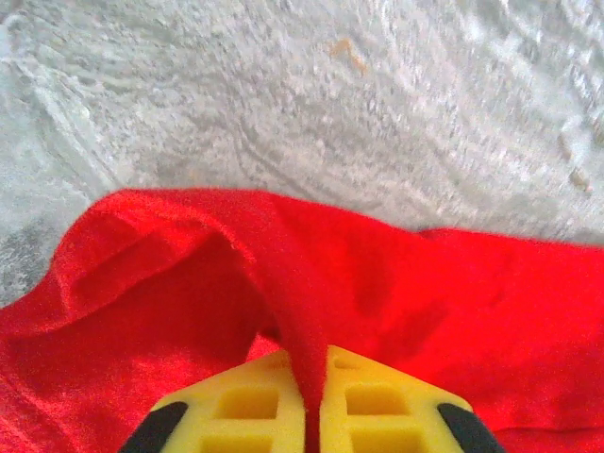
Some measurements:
* **camera depth of the surface at 574,302:** 129 mm
* **d(the surface at 322,169, the surface at 404,33):** 54 mm
* **estimated depth of the surface at 116,106:** 107 mm
* **camera-to-surface at 416,123 distance:** 123 mm
* **direct distance the surface at 574,302–the surface at 416,123:** 84 mm
